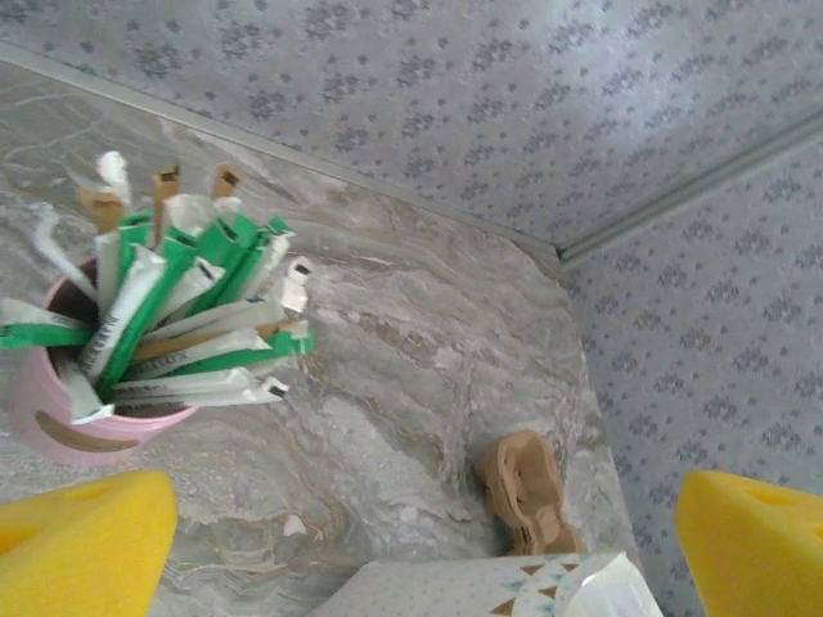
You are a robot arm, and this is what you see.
(1) How far away along the pointing direction is the pink cup from the gripper fingertips?
Options: 0.162 m | 0.052 m | 0.029 m | 0.092 m
Solution: 0.162 m
(2) The pink cup sideways from the fingers: how far?
Options: right 0.219 m | left 0.219 m
Solution: left 0.219 m
